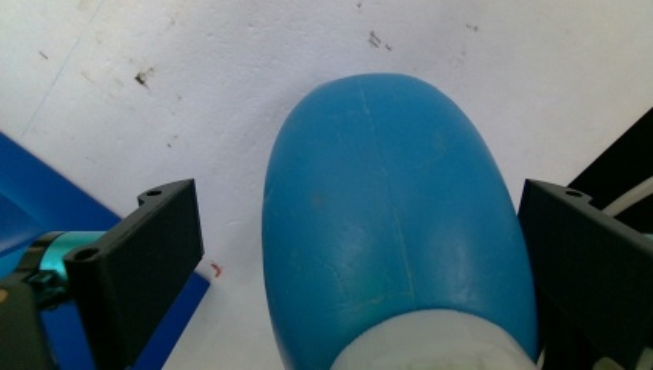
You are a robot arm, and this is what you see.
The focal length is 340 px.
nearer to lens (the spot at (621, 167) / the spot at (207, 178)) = spot at (207, 178)
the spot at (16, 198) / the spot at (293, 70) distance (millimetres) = 172
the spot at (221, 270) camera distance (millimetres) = 244
